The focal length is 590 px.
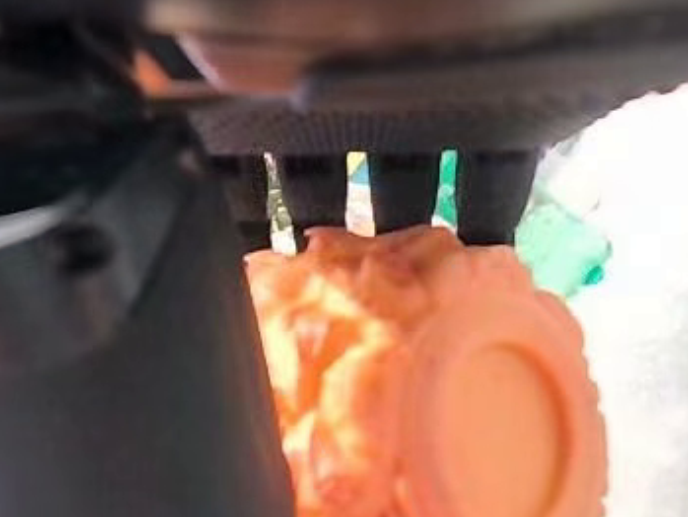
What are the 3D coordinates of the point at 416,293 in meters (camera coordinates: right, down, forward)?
(0.013, 0.006, 0.102)

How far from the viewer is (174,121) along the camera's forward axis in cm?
5.7

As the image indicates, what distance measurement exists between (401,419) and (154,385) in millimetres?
49

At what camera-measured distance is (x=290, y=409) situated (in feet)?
0.30

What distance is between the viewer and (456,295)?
103 mm

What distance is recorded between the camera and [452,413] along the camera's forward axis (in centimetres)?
9.6

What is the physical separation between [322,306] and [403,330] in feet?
0.05

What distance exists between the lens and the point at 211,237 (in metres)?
0.06

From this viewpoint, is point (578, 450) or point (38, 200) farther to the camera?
point (578, 450)

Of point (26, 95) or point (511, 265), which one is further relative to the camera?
point (511, 265)

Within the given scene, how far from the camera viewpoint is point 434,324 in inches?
3.91

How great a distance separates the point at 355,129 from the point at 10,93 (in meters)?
0.04

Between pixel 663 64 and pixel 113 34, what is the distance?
0.05 metres

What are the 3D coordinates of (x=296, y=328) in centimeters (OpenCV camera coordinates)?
(-0.8, 1.2, 10.1)

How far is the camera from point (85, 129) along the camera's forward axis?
0.05 m

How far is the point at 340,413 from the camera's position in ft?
0.29

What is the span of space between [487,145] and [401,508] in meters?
0.06

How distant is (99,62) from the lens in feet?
0.17

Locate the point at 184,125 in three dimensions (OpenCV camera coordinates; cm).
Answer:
(-1.5, -1.3, 5.8)

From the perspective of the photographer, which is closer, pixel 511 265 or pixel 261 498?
pixel 261 498
